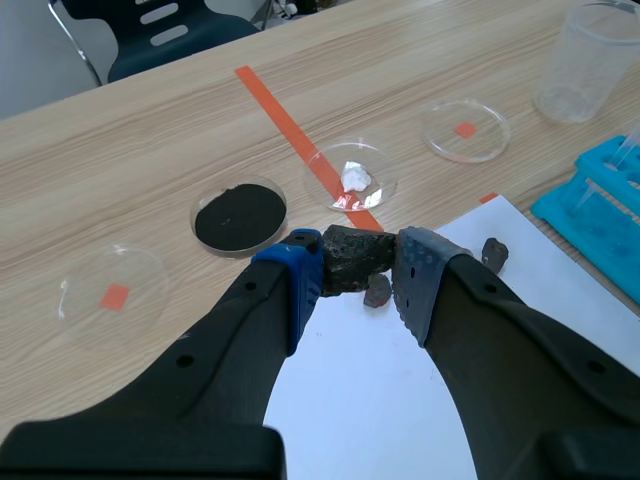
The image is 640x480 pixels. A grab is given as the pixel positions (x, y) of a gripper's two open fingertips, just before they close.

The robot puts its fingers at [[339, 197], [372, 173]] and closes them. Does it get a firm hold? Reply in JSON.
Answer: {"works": false, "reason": "slips"}

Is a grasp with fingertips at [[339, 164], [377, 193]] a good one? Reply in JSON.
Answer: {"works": true}

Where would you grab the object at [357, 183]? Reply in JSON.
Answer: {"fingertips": [[316, 182], [395, 180]]}

